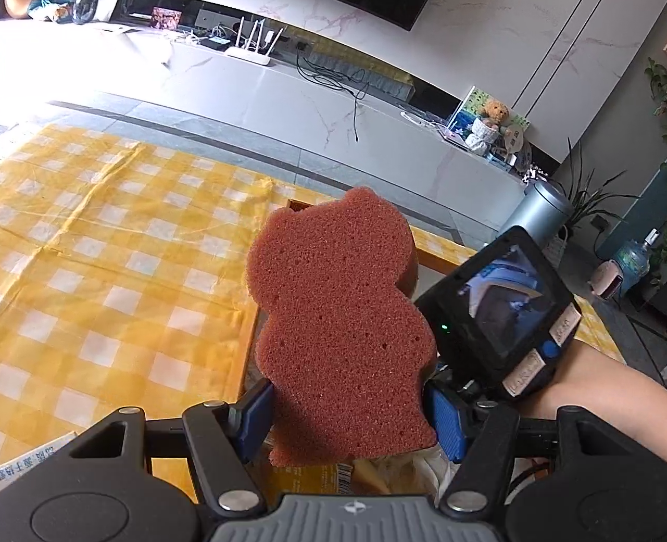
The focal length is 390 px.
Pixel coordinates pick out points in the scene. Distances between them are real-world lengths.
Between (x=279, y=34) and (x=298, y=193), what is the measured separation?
138.7cm

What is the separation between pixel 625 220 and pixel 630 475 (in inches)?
115.47

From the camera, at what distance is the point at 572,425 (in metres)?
0.07

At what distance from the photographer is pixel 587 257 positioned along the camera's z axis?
2.32m

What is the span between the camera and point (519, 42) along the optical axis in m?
1.52

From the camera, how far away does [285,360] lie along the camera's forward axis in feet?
0.45

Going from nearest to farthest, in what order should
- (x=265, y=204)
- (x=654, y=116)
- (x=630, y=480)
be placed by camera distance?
(x=630, y=480)
(x=265, y=204)
(x=654, y=116)

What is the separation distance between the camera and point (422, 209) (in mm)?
1739

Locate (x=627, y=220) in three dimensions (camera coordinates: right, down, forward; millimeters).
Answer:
(2057, -396, 2165)

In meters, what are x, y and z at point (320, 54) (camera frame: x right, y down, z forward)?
(-0.073, -1.023, 1.643)

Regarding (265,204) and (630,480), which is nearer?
(630,480)

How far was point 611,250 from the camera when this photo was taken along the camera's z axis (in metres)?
2.33

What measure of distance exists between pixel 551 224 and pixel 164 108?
1868mm

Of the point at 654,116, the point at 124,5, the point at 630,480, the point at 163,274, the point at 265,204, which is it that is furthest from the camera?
the point at 654,116

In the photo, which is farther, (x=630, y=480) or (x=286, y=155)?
(x=286, y=155)

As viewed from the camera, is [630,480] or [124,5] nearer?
[630,480]

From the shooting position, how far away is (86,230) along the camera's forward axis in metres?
0.35

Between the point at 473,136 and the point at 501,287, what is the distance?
1820mm

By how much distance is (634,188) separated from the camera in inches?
79.55

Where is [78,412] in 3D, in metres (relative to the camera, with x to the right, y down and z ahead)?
(-0.187, 0.098, 0.225)

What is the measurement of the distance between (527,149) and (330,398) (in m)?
2.15

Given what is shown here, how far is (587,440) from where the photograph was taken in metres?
0.07

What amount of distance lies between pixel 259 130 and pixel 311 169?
0.32 m
